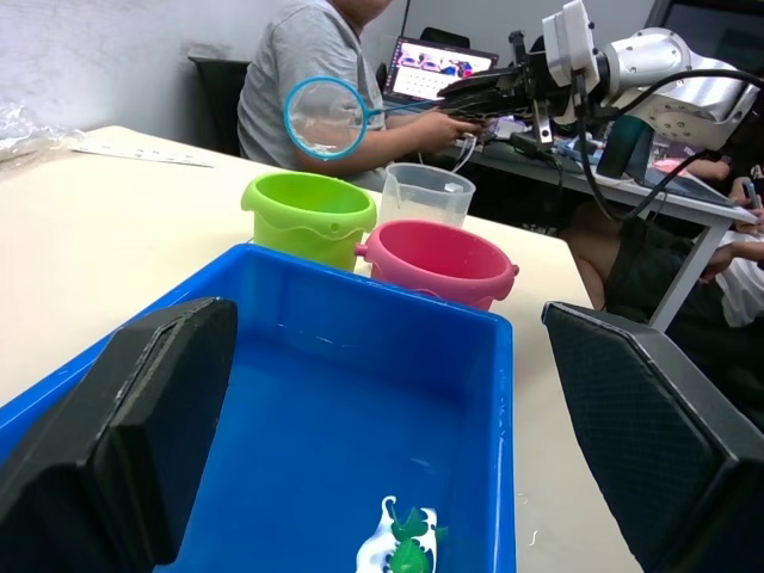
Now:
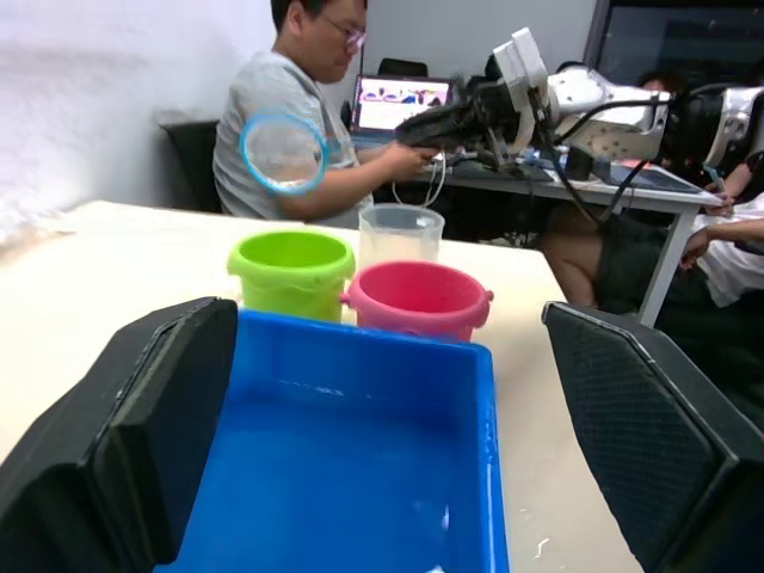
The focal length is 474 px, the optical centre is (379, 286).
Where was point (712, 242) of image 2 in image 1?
[734, 260]
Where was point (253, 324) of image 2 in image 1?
[263, 263]
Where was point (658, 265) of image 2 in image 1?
[677, 276]
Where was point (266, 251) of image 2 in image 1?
[284, 190]
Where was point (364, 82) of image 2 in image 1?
[404, 46]
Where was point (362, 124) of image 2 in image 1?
[396, 89]
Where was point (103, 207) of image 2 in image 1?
[122, 132]
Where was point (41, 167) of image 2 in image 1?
[62, 80]
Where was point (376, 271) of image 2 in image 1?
[398, 227]
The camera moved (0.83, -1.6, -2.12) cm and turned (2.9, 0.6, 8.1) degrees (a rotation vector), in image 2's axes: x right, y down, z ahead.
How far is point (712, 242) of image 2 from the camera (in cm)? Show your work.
Same point in image 1: (734, 260)
Lens distortion: small
Corrected for the turn = (734, 260) rotated by (-2.9, -0.6, -8.1) degrees = (719, 235)
Disparity in x = 719 − 712 = 7 px, too small to triangulate
Depth by eye ≈ 120.2 cm
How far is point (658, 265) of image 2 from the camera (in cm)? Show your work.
Same point in image 1: (677, 276)
Lens distortion: small
Corrected for the turn = (677, 276) rotated by (-2.9, -0.6, -8.1) degrees = (667, 259)
Disparity in x = 667 − 658 = 9 px, too small to triangulate
Depth by eye ≈ 119.4 cm
